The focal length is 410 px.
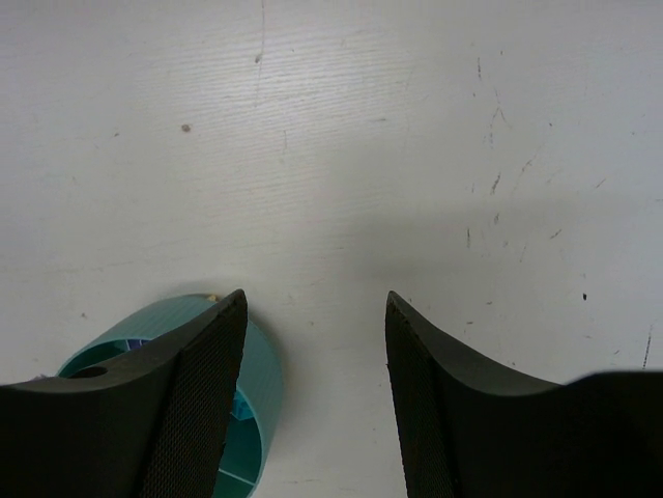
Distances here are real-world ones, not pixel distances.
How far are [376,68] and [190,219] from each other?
0.18 m

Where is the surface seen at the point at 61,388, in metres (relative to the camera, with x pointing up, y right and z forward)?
(-0.020, -0.041, 0.061)

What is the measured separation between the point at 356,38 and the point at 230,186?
14.0 cm

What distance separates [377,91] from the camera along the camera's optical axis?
0.29m

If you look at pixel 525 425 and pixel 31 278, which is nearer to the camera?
pixel 525 425

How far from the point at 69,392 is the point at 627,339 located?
1.257 feet

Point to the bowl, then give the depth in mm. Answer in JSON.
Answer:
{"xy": [262, 374], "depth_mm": 281}

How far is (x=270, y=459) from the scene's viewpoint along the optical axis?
375mm

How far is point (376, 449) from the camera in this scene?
0.36 metres

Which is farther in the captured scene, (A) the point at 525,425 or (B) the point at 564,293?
(B) the point at 564,293

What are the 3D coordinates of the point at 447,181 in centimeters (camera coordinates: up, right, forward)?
(5.5, 8.5, 30.0)

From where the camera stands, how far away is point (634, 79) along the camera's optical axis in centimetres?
27.4

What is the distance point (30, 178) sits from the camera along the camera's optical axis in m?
0.32

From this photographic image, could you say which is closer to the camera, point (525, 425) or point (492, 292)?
point (525, 425)

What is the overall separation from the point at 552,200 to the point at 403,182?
11.1 centimetres

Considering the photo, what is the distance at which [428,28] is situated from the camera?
275mm

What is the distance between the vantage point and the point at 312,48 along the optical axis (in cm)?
28.4

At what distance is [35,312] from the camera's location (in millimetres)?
353
